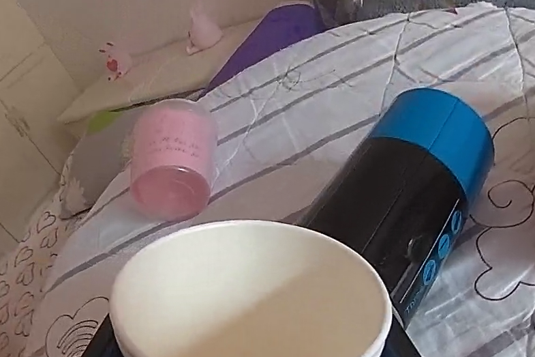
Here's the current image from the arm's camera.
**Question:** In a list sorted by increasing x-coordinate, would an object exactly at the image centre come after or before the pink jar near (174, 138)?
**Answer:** after

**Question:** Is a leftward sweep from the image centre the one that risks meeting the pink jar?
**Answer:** yes

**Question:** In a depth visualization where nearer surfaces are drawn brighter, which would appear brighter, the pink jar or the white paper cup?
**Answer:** the white paper cup

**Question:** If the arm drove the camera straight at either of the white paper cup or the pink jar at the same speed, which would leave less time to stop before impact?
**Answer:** the white paper cup

